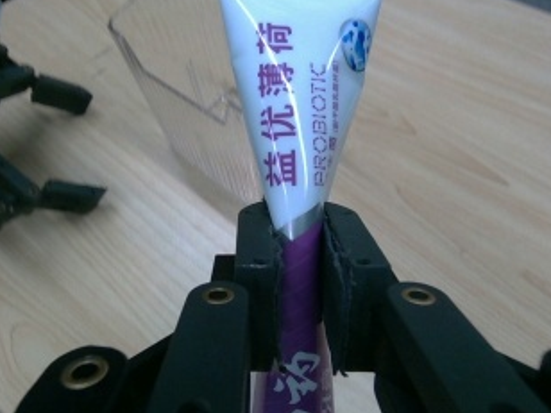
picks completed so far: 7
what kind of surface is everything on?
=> it's a light, wood-grain surface, like a tabletop.
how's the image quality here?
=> it's a bit soft and grainy, but clear enough to make things out.
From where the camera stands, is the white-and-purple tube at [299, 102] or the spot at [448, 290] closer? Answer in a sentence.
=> The white-and-purple tube at [299, 102] is the nearer one.
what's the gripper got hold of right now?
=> it's holding a white and purple tube with chinese writing on it.
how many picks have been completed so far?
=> 7 picks have been completed so far.
